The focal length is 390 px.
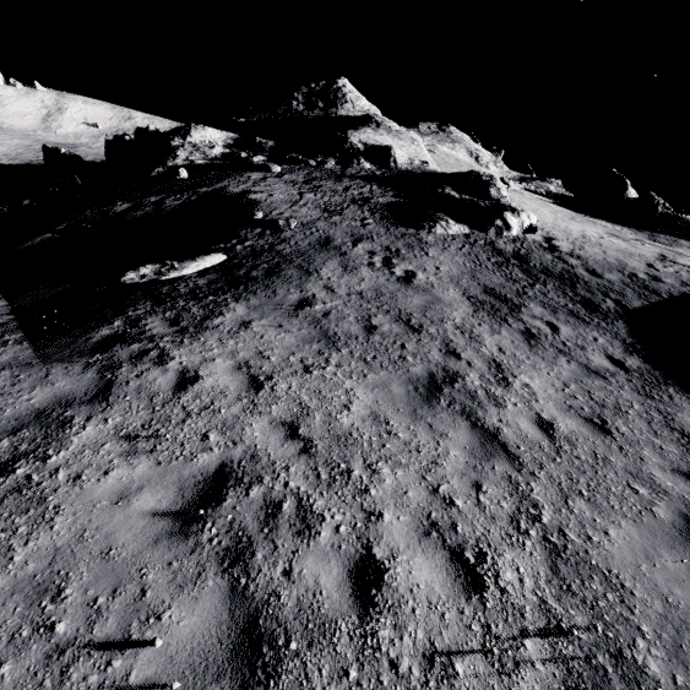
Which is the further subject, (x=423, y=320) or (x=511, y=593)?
(x=423, y=320)

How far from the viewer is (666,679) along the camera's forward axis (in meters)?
3.20

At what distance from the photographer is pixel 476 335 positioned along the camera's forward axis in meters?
9.17

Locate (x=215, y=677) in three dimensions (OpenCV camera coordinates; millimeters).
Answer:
(-967, 2475, 2872)

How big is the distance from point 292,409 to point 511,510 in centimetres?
328

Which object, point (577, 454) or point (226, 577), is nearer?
point (226, 577)

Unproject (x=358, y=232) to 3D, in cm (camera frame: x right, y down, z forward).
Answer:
(56, -456, 1603)

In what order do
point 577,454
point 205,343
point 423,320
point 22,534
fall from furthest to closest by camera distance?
point 423,320 > point 205,343 > point 577,454 > point 22,534

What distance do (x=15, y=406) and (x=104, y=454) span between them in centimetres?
173

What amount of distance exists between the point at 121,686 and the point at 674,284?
19279 millimetres

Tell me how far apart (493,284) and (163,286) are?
9.84 m

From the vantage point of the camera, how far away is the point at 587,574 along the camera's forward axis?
401cm

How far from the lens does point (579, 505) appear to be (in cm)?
483

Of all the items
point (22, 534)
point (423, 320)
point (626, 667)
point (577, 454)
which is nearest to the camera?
point (626, 667)

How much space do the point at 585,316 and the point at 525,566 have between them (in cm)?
942

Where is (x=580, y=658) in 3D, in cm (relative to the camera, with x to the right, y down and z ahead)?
(208, 277, 332)

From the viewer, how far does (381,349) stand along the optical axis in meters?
8.05

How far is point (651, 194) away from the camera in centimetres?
3832

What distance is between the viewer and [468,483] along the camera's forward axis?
4.98 m

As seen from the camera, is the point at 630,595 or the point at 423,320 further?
the point at 423,320

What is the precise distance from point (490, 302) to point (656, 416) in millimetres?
5289

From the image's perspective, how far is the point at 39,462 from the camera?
178 inches

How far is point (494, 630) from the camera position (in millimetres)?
3419
